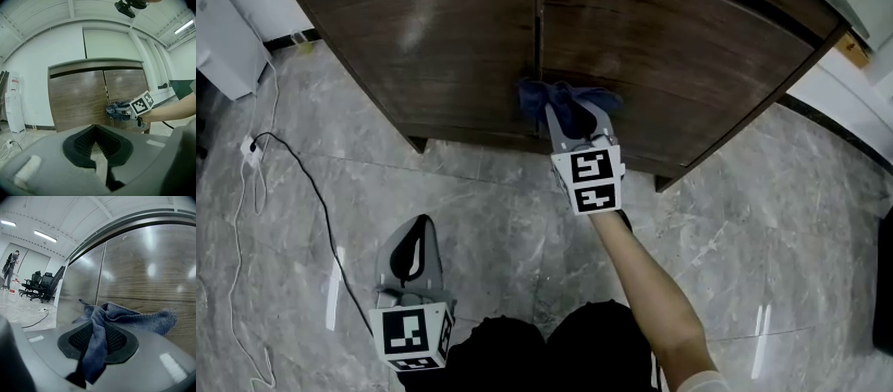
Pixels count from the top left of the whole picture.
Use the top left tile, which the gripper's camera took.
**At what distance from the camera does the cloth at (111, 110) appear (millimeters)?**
~339 mm

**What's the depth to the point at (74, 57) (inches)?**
~32.6 in

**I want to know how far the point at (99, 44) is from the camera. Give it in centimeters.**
~108.1 cm

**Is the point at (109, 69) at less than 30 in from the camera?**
Yes

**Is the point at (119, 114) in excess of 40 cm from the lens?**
No

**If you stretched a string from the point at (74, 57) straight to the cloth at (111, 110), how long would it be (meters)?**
~1.043 m

